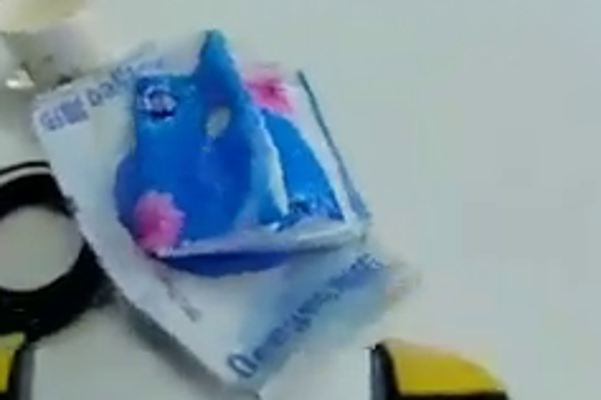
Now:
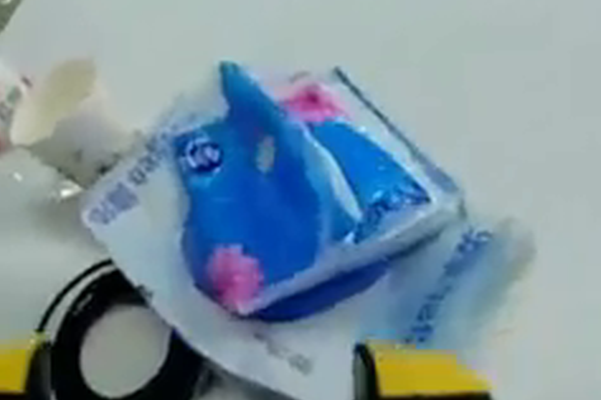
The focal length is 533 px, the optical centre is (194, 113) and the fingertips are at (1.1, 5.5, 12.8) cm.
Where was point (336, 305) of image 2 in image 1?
[234, 274]
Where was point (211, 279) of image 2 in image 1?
[138, 216]
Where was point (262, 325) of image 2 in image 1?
[169, 270]
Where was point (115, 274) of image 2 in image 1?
[45, 178]
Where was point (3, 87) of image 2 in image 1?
out of view
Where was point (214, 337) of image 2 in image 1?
[125, 267]
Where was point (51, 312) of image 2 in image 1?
out of view
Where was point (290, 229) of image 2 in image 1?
[217, 195]
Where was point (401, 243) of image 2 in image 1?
[308, 245]
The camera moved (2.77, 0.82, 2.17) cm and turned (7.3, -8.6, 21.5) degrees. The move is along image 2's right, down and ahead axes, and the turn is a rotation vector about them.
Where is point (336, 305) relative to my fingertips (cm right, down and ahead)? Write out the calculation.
In image 1: (234, 274)
Lens distortion: too large to triangulate
Depth by eye ~ 20.1 cm
Right of the camera ~ 5.8 cm
Down from the camera ~ 7.8 cm
From the fingertips = (right, down, depth) - fingertips = (5.8, 7.8, 20.1) - (1.1, 5.5, 12.8) = (4.7, 2.3, 7.3) cm
Between the fingers? no
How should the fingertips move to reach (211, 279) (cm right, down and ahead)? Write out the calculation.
In image 1: (138, 216)
Lens distortion: small
With the camera's turn undone = (138, 216) rotated by (-7.3, 8.6, -21.5) degrees = (272, 286)
Shift in x = 272 - 211 = 61 px
Pixels from centre = 272 - 194 = 78 px
Depth = (focal length * move right - pixels from centre * move ahead) / shift = (533 * 2.77 - 78 * 2.17) / 61 = (1476.41 - 169.26) / 61 = 1307.15 / 61 = 21.4 cm
Right of the camera ~ 0.7 cm
Down from the camera ~ 7.0 cm
From the fingertips = (right, down, depth) - fingertips = (0.7, 7.0, 21.4) - (1.1, 5.5, 12.8) = (-0.4, 1.5, 8.6) cm
Between the fingers? no
